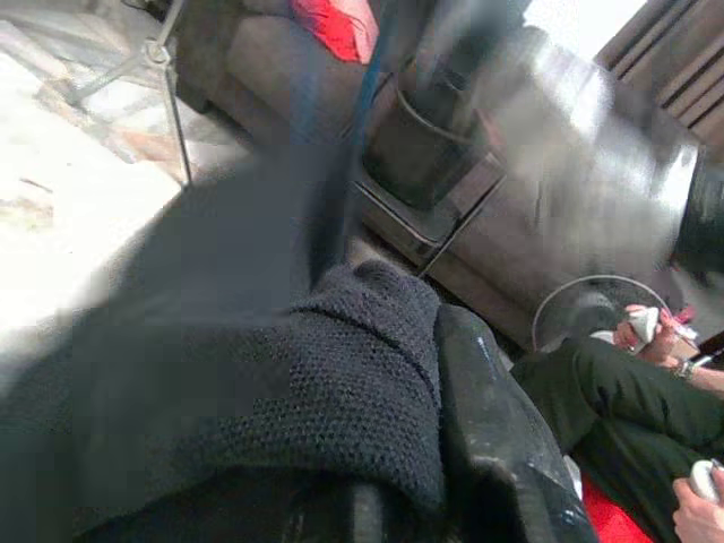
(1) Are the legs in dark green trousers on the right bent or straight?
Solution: Bent at the knee
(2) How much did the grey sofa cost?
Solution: The photo doesn't show what the sofa cost, so I can't tell.
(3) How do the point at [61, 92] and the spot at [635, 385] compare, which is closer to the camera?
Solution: the spot at [635, 385]
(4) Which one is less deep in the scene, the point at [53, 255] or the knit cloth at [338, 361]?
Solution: the knit cloth at [338, 361]
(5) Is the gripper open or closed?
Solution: Closed on dark knit fabric
